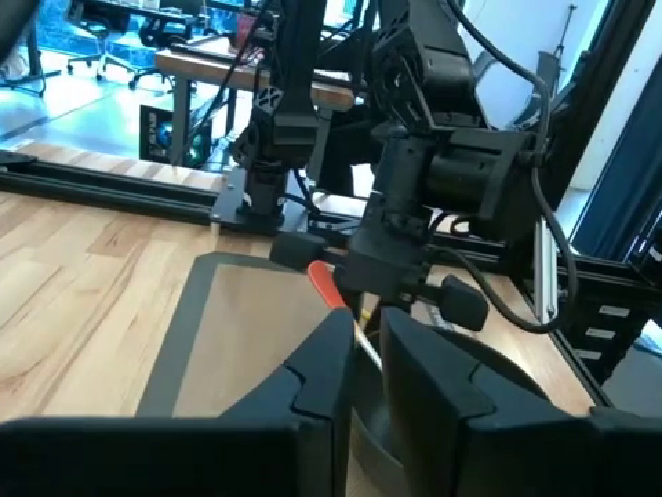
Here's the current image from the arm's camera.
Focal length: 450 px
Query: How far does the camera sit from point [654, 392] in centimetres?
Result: Approximately 187.7 cm
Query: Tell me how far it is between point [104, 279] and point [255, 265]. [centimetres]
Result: Approximately 16.2 cm
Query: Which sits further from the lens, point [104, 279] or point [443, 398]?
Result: Point [104, 279]
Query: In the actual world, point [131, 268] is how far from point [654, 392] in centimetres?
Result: Approximately 219.7 cm
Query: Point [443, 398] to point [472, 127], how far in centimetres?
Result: Approximately 31.4 cm
